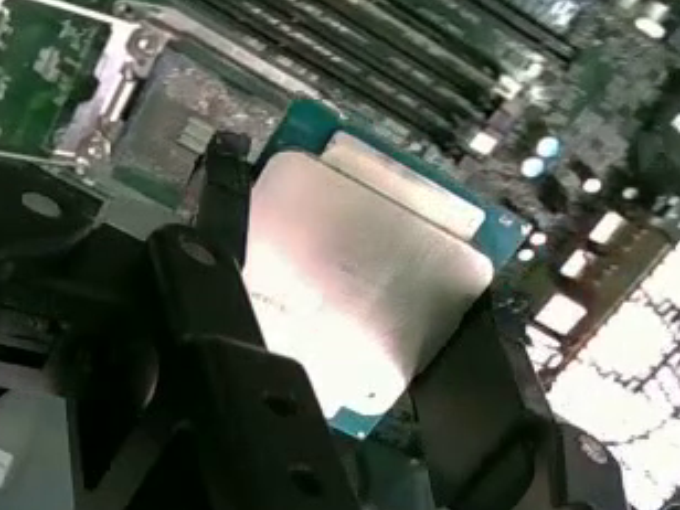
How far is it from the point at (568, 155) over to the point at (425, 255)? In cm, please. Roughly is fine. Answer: It comes to 22 centimetres.
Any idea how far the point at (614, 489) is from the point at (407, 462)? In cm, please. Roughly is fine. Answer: It's about 29 centimetres.
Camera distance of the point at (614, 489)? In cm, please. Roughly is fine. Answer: Somewhere near 11 centimetres.
